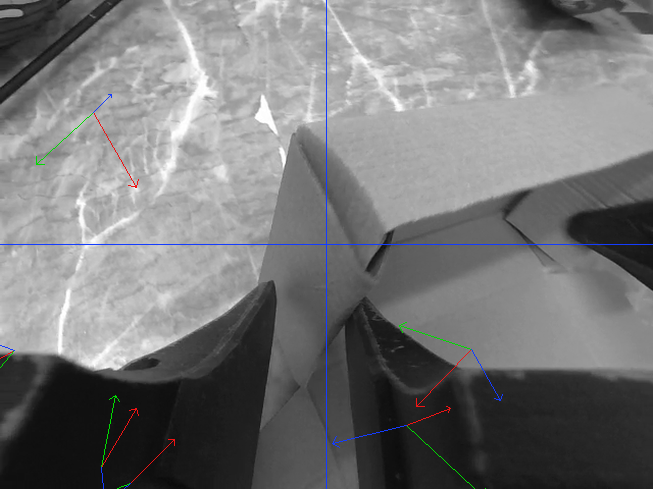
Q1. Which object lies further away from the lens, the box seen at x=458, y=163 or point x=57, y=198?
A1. point x=57, y=198

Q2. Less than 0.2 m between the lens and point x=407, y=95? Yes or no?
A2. no

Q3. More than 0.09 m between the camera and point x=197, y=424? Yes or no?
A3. no

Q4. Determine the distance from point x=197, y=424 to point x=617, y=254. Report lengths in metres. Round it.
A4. roughly 0.23 m

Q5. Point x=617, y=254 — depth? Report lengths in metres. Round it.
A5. Point x=617, y=254 sits about 0.21 m away.

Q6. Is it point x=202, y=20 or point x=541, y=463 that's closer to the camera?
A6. Should be point x=541, y=463.

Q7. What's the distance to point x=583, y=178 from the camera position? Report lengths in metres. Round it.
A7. Maybe 0.21 m.

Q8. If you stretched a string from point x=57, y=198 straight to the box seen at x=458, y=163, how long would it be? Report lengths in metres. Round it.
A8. Looks like 0.19 m.

